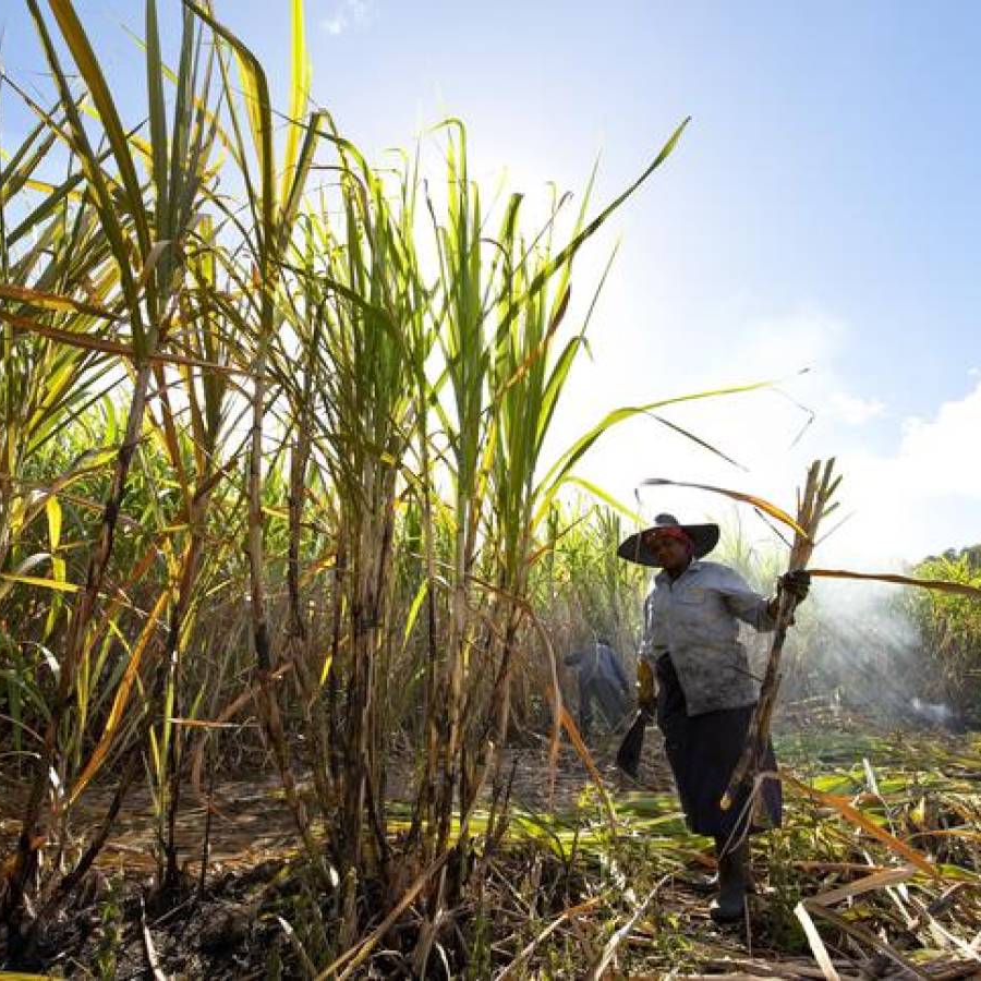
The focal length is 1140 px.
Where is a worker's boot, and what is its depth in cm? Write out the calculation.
Location: (731, 881)
Endpoints: (727, 922), (736, 839)
Apparent size = √((736 - 727)² + (922 - 839)²) = 83 px
True size ≈ 31.4 cm
Distance from the camera = focal length · true size / apparent size = 1140 · 31.4 / 83 = 431.3 cm
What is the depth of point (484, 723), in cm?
333.1
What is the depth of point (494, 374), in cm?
329.7
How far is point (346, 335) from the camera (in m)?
3.25
